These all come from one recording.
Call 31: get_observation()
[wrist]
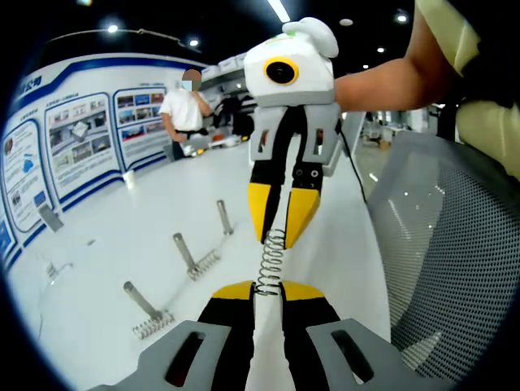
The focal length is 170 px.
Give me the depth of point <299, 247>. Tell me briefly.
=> The z-distance from the camera to point <299, 247> is 223 mm.
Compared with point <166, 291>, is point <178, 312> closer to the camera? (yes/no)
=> Yes
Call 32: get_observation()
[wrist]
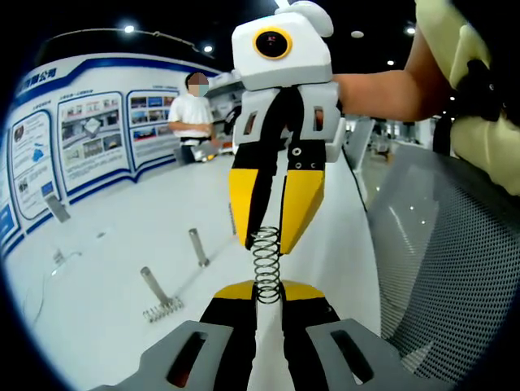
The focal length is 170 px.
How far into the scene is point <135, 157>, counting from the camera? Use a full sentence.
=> The estimated depth of point <135, 157> from the camera is 1734 mm.
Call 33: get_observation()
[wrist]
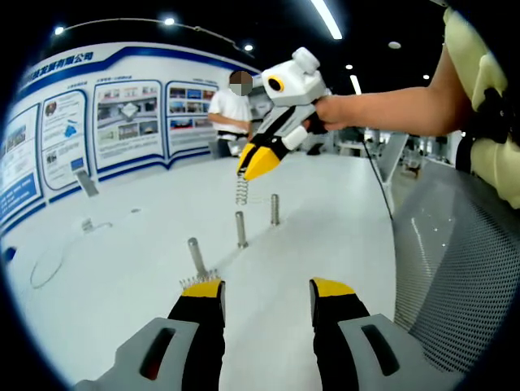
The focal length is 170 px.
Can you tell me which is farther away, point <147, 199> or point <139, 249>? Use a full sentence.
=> Measured from the camera, the farther of point <147, 199> and point <139, 249> is point <147, 199>.
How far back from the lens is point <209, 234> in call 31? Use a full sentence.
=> The distance from the camera to point <209, 234> in call 31 is 272 mm.
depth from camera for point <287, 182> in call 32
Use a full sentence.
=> The distance between the lens and point <287, 182> in call 32 is 91 mm.
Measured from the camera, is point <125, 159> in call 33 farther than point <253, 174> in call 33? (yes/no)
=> Yes
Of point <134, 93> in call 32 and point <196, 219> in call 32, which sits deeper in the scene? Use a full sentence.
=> When point <134, 93> in call 32 and point <196, 219> in call 32 are compared by camera distance, the farther is point <134, 93> in call 32.
